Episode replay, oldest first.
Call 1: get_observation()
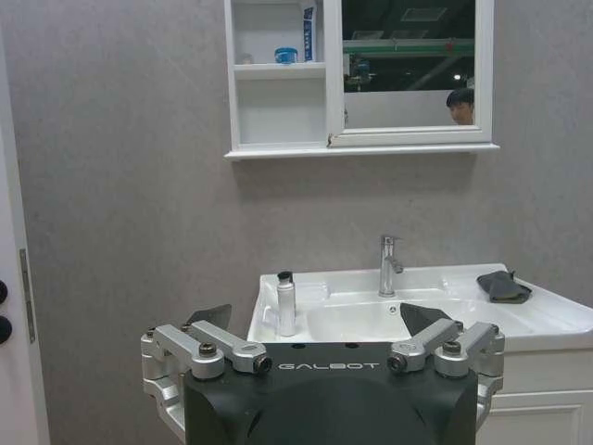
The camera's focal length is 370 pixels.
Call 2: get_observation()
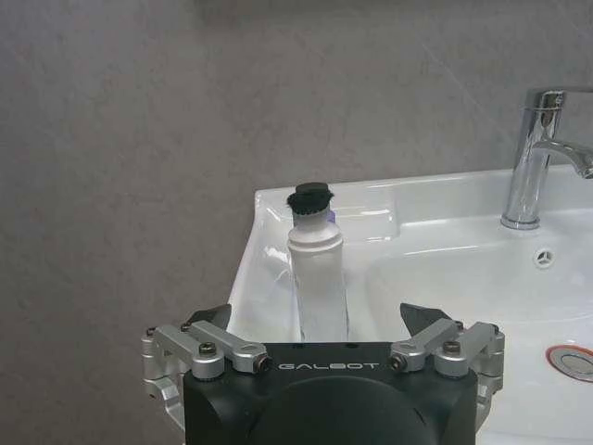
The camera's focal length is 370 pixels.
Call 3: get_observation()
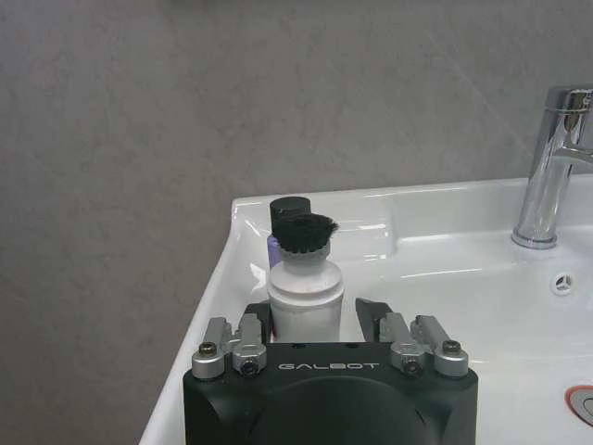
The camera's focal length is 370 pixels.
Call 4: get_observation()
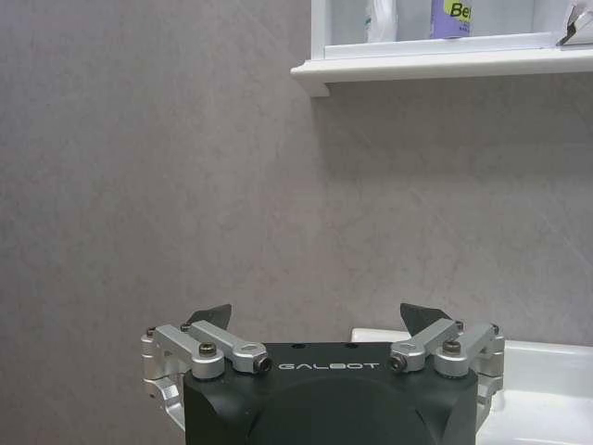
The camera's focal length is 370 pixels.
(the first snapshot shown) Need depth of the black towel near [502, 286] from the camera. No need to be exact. Its depth is about 910 millimeters.
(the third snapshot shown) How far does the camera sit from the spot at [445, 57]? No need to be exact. Somewhere near 443 millimeters.
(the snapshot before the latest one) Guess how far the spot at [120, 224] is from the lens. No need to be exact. The spot at [120, 224] sits about 510 millimeters away.
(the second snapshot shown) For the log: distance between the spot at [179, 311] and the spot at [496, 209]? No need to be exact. Approximately 565 millimeters.
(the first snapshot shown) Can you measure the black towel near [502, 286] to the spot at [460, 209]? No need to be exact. Best guess: 250 millimeters.
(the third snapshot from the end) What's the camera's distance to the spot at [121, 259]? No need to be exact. About 622 millimeters from the camera.
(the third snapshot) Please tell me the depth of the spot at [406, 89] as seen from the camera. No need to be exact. The camera is 455 millimeters from the spot at [406, 89].
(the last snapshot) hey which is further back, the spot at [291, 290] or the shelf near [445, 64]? The farther one is the spot at [291, 290].
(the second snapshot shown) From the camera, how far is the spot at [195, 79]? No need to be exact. Looks like 519 millimeters.
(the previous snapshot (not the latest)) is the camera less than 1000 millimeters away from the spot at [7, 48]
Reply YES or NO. YES
